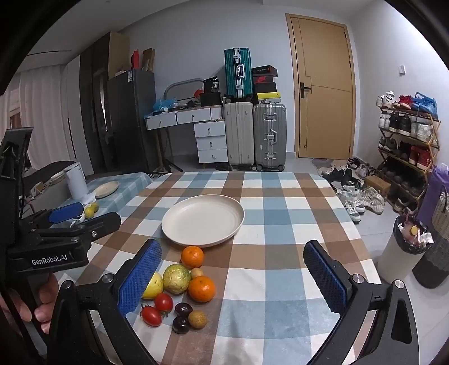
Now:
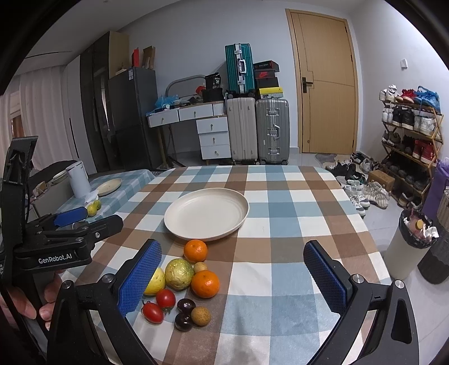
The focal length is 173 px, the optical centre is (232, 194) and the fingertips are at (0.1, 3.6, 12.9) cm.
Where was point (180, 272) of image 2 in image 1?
[178, 277]
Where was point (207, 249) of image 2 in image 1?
[203, 255]
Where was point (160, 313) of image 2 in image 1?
[158, 316]
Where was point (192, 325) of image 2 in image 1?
[189, 328]
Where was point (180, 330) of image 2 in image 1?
[178, 332]
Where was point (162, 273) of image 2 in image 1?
[160, 278]
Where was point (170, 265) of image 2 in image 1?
[168, 271]
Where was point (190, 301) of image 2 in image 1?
[187, 305]
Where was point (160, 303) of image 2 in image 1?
[158, 307]
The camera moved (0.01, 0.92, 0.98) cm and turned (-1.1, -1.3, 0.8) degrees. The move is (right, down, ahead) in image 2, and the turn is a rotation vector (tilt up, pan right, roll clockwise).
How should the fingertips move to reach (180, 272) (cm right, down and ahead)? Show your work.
Match in image 1: (178, 277)
Lens distortion: too large to triangulate
Depth by eye ≈ 21.8 cm
Right of the camera ≈ -7.3 cm
Down from the camera ≈ 11.0 cm
Offset = (right, down, depth) - fingertips = (-7.3, 11.0, 21.8) - (0.1, 3.6, 12.9) = (-7.4, 7.4, 8.9) cm
Is that point where the fingertips would close? no
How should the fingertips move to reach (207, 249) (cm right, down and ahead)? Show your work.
Match in image 1: (203, 255)
Lens distortion: small
Corrected for the turn = (203, 255) rotated by (1.1, 1.3, -0.8) degrees = (208, 251)
Disparity in y = 251 - 249 = 2 px, too small to triangulate
Depth by eye ≈ 28.6 cm
Right of the camera ≈ -4.4 cm
Down from the camera ≈ 9.5 cm
Offset = (right, down, depth) - fingertips = (-4.4, 9.5, 28.6) - (0.1, 3.6, 12.9) = (-4.5, 5.9, 15.7) cm
Is that point where the fingertips would close? no
